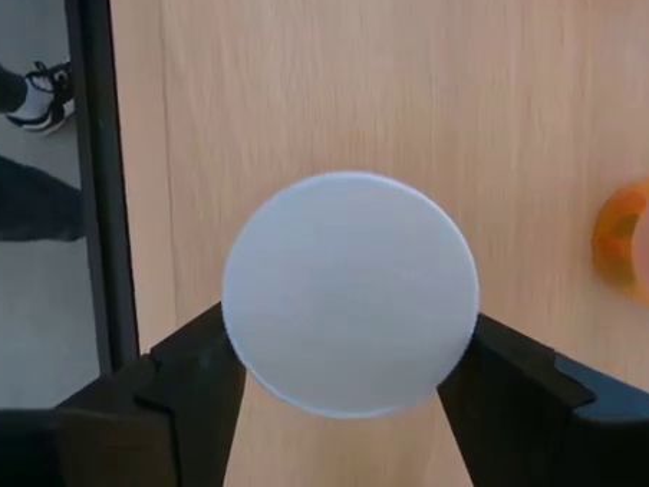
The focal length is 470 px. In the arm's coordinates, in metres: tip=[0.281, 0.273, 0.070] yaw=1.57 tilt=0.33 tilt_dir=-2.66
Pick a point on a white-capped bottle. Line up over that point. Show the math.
White-capped bottle: pixel (352, 293)
Spot straight below the gripper: (342, 311)
Gap right in the picture ≈ 0.003 m
Gap up in the picture ≈ 0.010 m
Picture right, in the arm's axes = (cos(yaw), sin(yaw)) = (cos(1.57), sin(1.57)) = (0.001, 1.000)
Picture up, in the arm's axes = (-sin(yaw), cos(yaw)) = (-1.000, 0.001)
Move = gap right * picture right + gap up * picture up = 0.003 * (0.001, 1.000) + 0.010 * (-1.000, 0.001) = (-0.010, 0.003) m
New position = tip + move = (0.281, 0.273) + (-0.010, 0.003) = (0.271, 0.276) m
Length of the move = sqrt((-0.010)^2 + 0.003^2) = 0.010 m
Lined up before moving (within 0.02 m)? 0.010 < 0.02, so yes
